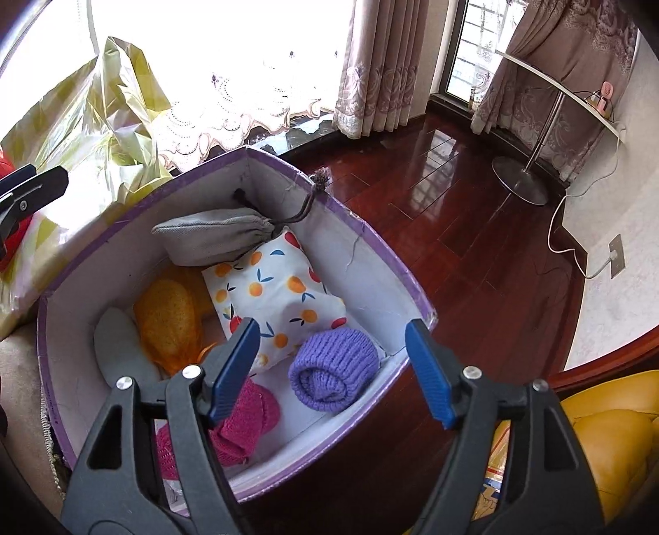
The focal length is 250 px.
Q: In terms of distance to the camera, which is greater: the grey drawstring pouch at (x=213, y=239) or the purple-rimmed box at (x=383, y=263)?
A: The grey drawstring pouch is further.
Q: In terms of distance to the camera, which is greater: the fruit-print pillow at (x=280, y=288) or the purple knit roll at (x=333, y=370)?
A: The fruit-print pillow is further.
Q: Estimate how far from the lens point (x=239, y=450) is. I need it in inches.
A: Roughly 5.7in from the viewpoint.
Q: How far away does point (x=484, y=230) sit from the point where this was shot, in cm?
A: Depth: 96.2cm.
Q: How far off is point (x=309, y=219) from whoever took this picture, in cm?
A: It's roughly 23.2cm from the lens.
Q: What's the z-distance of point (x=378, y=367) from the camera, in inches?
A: Estimated at 7.7in.
